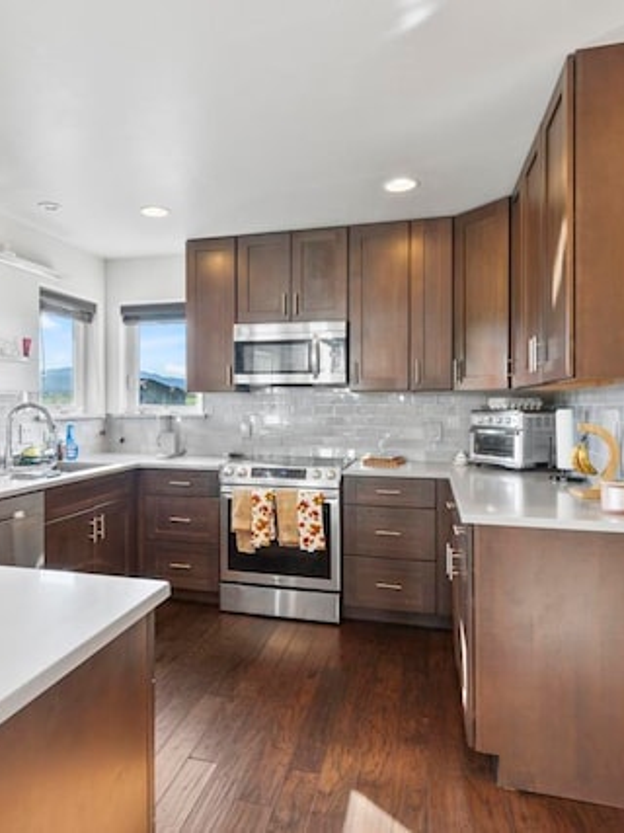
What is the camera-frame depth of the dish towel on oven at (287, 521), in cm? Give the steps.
Edges: (286, 488), (287, 547)
Real span across the view ≈ 33.6 cm
Apparent span = √((287 - 286)² + (547 - 488)²) = 59 px
Focal length ≈ 590 px
Distance = focal length · real span / apparent span = 590 · 33.6 / 59 = 336.0 cm
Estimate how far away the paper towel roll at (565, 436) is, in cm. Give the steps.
Edges: (565, 407), (565, 472)
Real span across the view ≈ 28.9 cm
Apparent span = 472 - 407 = 65 px
Distance = focal length · real span / apparent span = 590 · 28.9 / 65 = 262.3 cm
